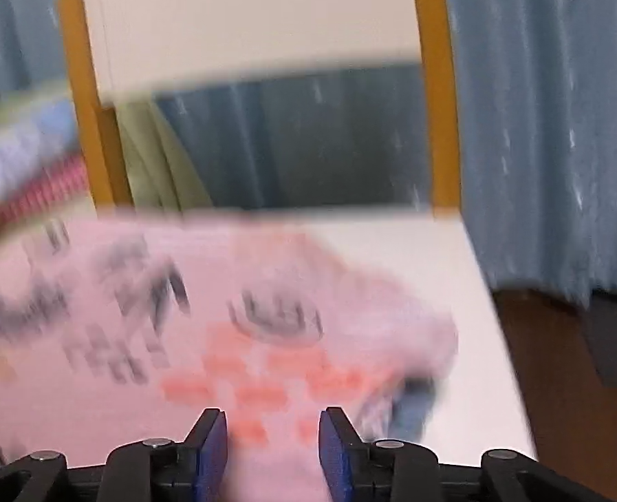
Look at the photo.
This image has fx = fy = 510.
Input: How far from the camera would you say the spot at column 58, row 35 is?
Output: 92.3 cm
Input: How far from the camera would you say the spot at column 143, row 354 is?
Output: 19.1 cm
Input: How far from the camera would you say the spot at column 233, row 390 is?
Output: 18.2 cm
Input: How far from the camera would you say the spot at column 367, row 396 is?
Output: 18.2 cm
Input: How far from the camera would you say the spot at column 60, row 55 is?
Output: 93.9 cm
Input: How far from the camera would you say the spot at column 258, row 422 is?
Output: 17.6 cm
